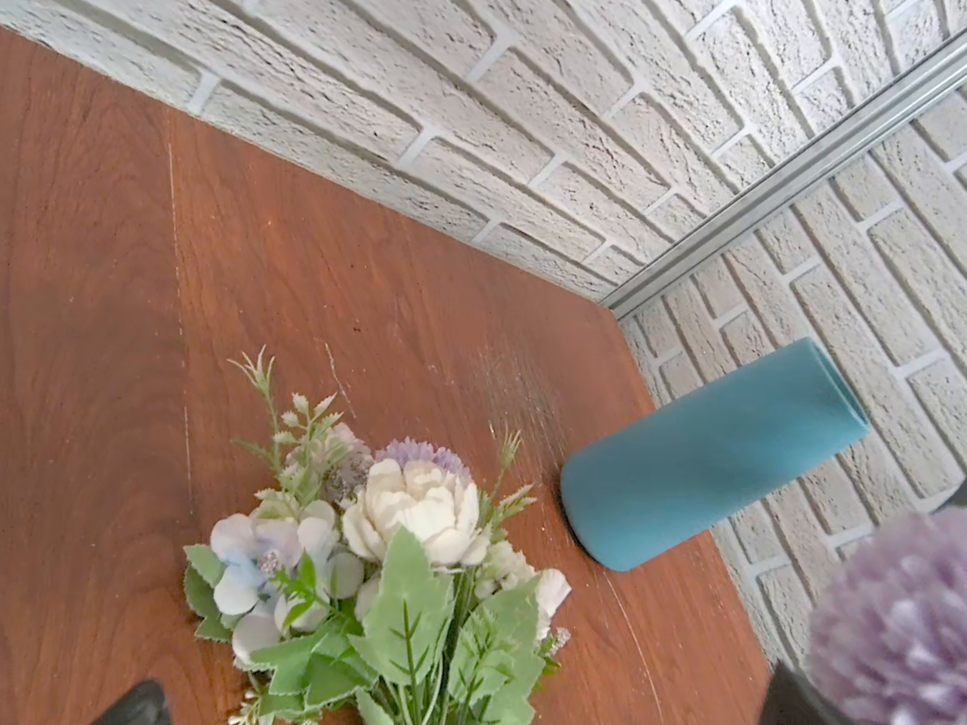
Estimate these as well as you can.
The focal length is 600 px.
**Question:** If the aim is to nudge the white bloom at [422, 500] so it ends up nearer the teal cylinder vase, should the gripper contact the white bloom on its left or right side from the camera's perspective?
**Answer:** left

**Question:** Does `assert z(the teal cylinder vase) <= z(the white bloom)` pass, with z the distance along the camera's optical axis?
**Answer:** no

**Question:** Suppose each object is pasted where the other one was. Is the white bloom now to the right or left of the teal cylinder vase?
**Answer:** right

